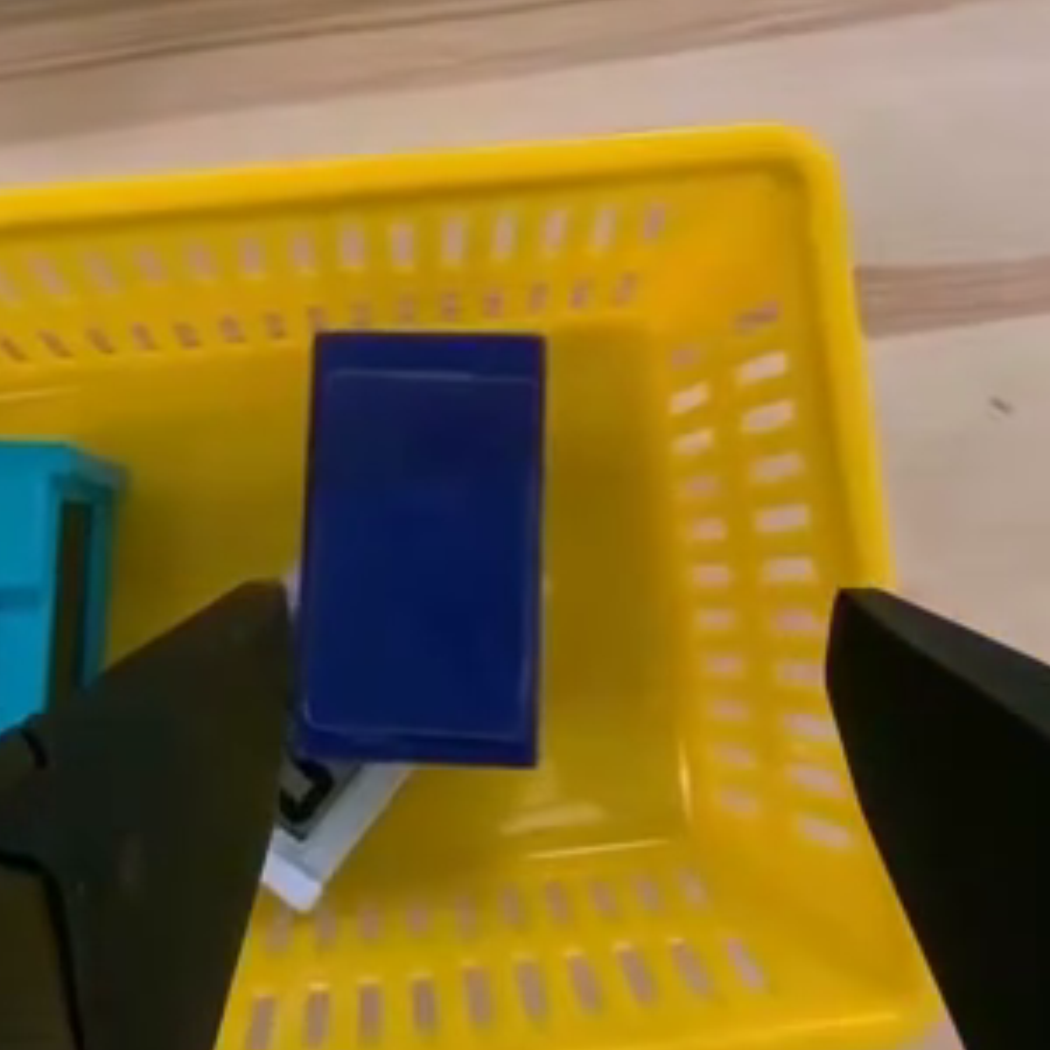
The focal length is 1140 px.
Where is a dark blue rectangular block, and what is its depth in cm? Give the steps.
Position in the image: (421, 547)
Opposite edges: (415, 762), (424, 335)
Size in the image = √((424 − 415)² + (762 − 335)²) = 427 px
True size ≈ 5.8 cm
Depth = focal length × true size ÷ size in the image = 1140 × 5.8 ÷ 427 = 15.5 cm
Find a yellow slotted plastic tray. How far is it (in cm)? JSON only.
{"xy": [764, 519], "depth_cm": 16.3}
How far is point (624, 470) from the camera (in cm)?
19.3
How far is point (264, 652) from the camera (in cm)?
9.3
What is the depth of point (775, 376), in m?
0.156
